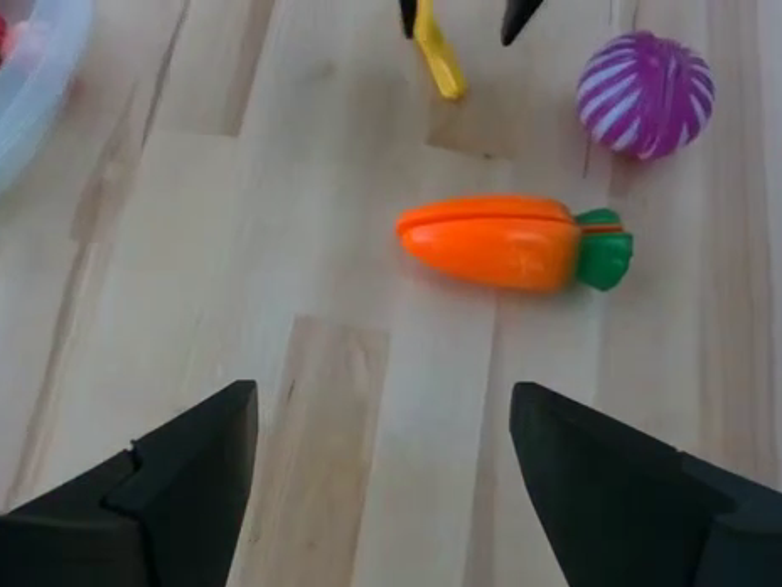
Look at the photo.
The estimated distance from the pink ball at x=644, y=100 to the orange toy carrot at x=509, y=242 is 87 mm.
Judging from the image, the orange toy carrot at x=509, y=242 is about 92 mm long.
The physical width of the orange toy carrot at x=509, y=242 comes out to 37 mm.
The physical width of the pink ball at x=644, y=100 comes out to 54 mm.
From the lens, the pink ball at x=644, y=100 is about 224 mm away.
